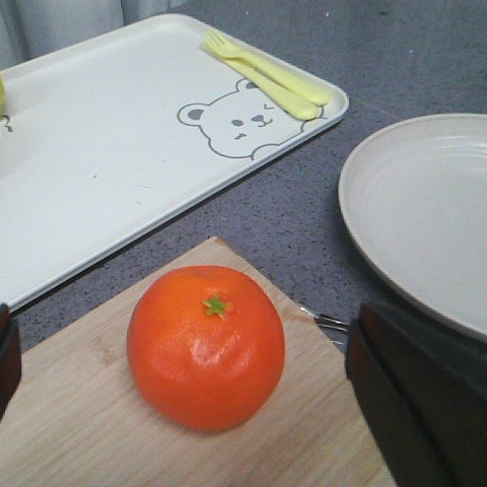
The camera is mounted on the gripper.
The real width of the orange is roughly 69 mm.
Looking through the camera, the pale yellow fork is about 444 mm away.
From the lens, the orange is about 203 mm away.
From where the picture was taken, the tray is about 398 mm away.
